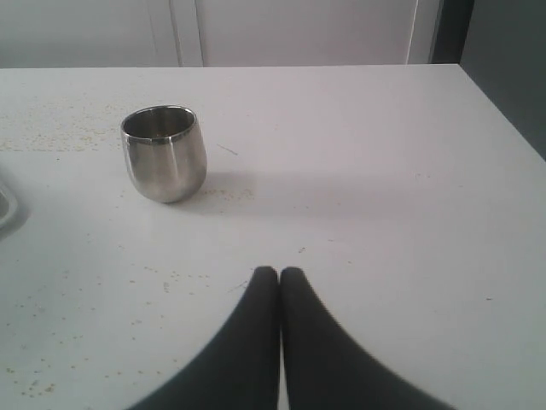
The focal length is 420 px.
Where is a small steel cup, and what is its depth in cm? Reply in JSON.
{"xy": [164, 155], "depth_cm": 36.2}
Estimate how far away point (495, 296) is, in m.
0.311
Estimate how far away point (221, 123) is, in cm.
53.5
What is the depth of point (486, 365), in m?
0.268
